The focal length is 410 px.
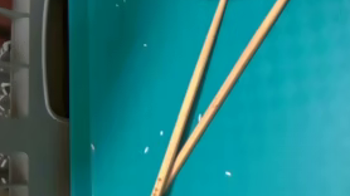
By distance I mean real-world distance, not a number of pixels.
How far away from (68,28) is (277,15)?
0.781ft

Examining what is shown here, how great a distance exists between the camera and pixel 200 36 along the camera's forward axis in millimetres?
346

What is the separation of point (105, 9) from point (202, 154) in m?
0.188

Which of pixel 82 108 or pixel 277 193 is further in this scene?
pixel 82 108

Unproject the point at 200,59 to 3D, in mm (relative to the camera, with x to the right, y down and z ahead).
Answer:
(22, -32, 338)

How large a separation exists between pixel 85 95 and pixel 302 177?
0.238 meters

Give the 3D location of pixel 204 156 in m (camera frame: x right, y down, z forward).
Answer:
(0.025, 0.048, 0.334)

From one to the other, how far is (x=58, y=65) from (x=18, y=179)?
12.1cm

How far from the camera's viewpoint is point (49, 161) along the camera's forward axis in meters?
0.412

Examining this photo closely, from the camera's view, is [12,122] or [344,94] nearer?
[344,94]

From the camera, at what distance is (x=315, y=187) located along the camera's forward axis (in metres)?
0.276

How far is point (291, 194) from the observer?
0.936 ft

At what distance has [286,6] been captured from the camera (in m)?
0.302

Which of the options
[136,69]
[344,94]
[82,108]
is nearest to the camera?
[344,94]

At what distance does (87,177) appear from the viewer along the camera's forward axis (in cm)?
41.2

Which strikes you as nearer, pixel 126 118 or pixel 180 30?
pixel 180 30

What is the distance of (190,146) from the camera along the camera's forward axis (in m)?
0.339

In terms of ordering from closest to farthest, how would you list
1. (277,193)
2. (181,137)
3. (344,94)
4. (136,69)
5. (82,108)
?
(344,94), (277,193), (181,137), (136,69), (82,108)

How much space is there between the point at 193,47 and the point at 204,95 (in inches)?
1.74

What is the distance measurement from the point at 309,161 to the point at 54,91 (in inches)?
10.49

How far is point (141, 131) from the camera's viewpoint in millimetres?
377

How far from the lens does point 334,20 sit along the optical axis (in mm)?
279

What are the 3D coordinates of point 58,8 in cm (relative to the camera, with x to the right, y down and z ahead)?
(-12.3, -9.5, 44.0)
